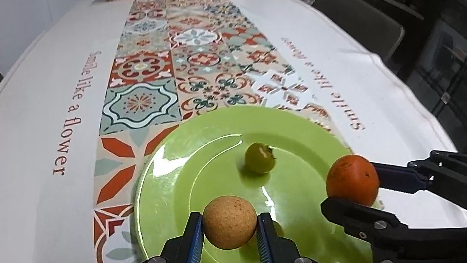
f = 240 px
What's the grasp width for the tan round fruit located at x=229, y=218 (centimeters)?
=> 2.6cm
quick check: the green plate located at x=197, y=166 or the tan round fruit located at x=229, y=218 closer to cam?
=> the tan round fruit
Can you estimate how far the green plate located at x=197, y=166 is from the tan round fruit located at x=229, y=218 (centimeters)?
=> 11.3cm
